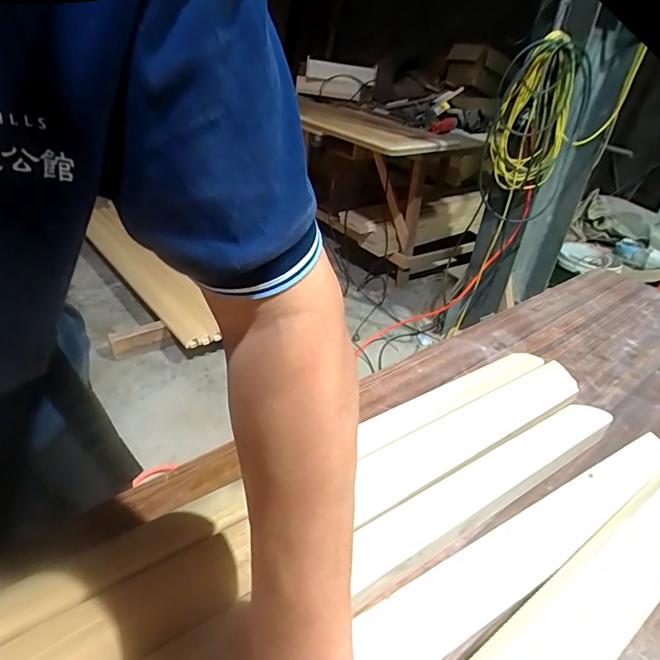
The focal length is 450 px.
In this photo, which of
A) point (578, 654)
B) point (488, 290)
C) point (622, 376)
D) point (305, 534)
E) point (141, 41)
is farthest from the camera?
point (488, 290)

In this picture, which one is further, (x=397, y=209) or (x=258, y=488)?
(x=397, y=209)

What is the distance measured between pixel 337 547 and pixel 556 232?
2141 millimetres

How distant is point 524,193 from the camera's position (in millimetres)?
1615

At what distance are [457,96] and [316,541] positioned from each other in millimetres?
2819

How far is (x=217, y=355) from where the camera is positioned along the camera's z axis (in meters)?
1.896

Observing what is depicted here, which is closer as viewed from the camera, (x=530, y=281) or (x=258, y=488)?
(x=258, y=488)

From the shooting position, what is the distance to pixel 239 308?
10.91 inches

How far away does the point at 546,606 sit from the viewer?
457 millimetres

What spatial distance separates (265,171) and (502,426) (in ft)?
2.219

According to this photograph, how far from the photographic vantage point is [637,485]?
48.3 cm

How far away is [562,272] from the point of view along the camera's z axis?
2357mm

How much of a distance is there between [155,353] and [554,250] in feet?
6.226

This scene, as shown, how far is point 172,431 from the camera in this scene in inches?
65.09

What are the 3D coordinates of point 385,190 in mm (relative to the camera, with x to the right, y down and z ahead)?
(297, -753, 2428)

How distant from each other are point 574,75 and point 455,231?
1.462m

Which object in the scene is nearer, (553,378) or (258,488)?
(258,488)

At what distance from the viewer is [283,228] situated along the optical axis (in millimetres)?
245

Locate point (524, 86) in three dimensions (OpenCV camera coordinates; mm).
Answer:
(624, -781, 1444)

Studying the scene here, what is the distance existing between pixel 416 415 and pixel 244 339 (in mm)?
713

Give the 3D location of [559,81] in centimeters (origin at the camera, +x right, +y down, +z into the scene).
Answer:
(71.1, -77.0, 139.5)

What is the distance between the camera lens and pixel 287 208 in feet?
0.806

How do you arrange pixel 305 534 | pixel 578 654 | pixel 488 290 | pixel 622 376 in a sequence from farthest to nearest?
pixel 488 290
pixel 622 376
pixel 578 654
pixel 305 534
